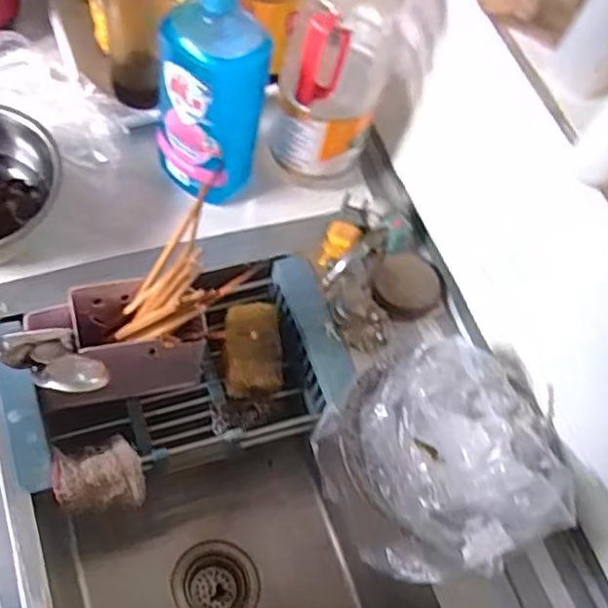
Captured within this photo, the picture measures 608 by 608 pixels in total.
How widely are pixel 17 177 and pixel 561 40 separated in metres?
0.58

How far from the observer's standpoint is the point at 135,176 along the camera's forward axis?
829mm

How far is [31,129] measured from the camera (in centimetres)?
76.2

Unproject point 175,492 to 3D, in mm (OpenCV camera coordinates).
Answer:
(-201, 292, 987)

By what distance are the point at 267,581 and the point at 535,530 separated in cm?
39.6

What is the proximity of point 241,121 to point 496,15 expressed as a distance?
26.5 centimetres

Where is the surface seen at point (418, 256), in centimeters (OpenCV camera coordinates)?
(12.6, -5.0, 83.2)

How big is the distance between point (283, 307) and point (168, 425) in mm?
203

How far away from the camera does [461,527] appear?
0.60 metres

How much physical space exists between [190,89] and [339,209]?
243mm

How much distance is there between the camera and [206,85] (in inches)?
28.21

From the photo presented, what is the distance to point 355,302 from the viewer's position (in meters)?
0.76

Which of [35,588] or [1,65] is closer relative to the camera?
[35,588]

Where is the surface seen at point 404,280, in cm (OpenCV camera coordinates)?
(10.6, -2.1, 79.4)

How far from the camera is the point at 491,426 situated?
2.163 feet

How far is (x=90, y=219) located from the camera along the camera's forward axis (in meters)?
0.79

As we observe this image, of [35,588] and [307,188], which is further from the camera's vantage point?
[307,188]

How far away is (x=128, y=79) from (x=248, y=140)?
20.5cm

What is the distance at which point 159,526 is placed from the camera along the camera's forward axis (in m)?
0.96

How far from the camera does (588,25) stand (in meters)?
0.60
